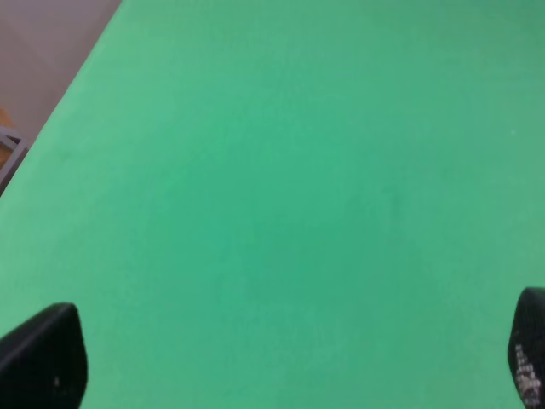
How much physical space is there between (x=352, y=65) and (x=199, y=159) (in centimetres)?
17.7

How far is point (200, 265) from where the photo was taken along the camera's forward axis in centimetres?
38.0

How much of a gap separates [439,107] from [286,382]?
27.8cm

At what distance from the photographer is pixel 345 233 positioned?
0.397m

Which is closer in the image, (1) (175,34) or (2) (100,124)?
(2) (100,124)

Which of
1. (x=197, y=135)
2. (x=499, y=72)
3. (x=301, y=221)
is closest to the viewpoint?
(x=301, y=221)

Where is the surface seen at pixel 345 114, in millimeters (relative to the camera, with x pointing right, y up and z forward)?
(66, 77, 460)

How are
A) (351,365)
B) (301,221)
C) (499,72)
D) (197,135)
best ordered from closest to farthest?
(351,365)
(301,221)
(197,135)
(499,72)

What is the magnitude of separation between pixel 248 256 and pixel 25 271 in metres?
0.159

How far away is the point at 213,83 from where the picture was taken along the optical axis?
0.477 metres

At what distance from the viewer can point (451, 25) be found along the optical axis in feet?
1.725

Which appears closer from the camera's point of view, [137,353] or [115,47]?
[137,353]

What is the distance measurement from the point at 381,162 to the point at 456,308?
133mm

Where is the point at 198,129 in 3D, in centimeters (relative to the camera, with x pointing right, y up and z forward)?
(-6.2, 6.2, 44.7)

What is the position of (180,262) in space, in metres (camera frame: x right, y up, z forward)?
(-0.067, -0.045, 0.380)

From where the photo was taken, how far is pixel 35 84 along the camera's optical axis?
39.22 inches

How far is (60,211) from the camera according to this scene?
400 mm

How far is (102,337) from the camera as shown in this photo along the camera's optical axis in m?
0.350

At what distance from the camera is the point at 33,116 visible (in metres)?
1.081

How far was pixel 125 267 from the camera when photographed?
37.7cm

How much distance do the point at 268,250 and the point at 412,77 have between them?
22.5 cm

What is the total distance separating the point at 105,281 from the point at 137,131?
0.137 metres

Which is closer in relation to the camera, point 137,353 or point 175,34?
point 137,353
